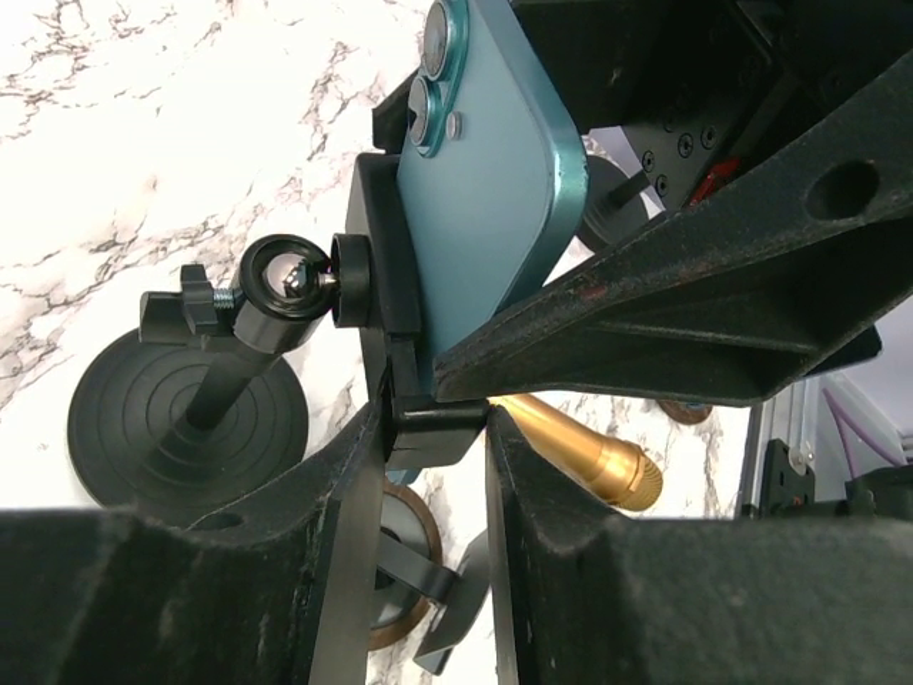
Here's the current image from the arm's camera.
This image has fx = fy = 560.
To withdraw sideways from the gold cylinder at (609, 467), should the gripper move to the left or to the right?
left
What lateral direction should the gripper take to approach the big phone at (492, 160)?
right
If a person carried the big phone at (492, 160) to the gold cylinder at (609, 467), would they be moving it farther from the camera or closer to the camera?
farther
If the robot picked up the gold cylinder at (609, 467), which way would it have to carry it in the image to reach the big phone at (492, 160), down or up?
up
